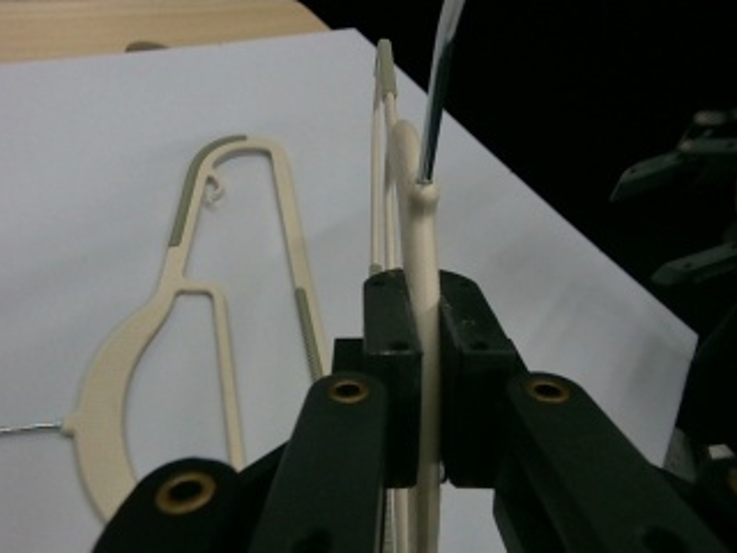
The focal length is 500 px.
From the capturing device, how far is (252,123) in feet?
1.304

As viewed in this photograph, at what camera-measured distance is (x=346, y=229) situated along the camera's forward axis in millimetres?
373

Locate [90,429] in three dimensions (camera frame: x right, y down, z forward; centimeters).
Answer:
(-12.1, 6.7, 21.9)

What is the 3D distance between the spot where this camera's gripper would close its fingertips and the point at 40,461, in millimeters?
185

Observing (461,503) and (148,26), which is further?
(148,26)

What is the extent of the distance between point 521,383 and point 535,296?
0.375m

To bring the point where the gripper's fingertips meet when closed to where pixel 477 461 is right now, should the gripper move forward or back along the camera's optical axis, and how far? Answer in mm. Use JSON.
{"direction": "back", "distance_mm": 33}

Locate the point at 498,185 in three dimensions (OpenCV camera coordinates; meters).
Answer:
(0.134, -0.094, 0.512)

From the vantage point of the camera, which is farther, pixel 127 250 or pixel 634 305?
pixel 634 305

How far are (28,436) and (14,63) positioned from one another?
0.933ft

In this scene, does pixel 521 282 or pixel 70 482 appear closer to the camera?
pixel 70 482

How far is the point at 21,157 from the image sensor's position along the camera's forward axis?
287 millimetres

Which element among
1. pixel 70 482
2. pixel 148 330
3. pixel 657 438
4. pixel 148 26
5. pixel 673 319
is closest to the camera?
pixel 70 482

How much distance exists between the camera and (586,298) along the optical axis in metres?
0.458

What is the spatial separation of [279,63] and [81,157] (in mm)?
227

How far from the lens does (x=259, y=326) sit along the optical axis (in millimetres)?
290

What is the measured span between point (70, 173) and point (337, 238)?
0.559 feet

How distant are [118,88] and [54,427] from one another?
0.811 feet

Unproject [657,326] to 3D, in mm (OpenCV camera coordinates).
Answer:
(284, 49, 484)

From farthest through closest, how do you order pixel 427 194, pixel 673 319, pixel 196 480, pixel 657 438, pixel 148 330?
pixel 673 319
pixel 657 438
pixel 148 330
pixel 427 194
pixel 196 480

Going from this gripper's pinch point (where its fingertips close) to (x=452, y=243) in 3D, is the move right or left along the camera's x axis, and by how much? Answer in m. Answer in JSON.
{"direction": "right", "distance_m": 0.059}

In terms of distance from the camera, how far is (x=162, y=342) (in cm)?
25.8

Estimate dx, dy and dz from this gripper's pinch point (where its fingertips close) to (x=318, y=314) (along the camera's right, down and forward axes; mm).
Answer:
(-42, 16, 198)

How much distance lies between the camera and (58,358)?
0.760 ft

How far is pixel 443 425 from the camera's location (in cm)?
8.5

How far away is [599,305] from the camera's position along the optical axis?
461 millimetres
